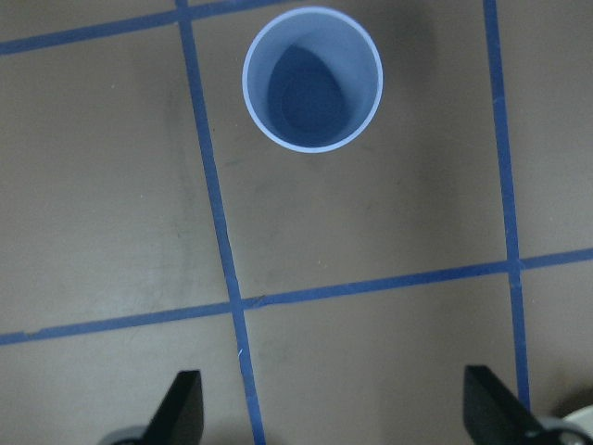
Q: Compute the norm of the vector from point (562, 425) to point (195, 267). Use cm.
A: 34.4
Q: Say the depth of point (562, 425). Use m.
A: 0.369
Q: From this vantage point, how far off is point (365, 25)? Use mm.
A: 333
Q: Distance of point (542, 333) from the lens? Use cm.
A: 36.7
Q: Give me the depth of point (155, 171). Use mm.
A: 353
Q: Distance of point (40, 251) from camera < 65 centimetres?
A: Yes.
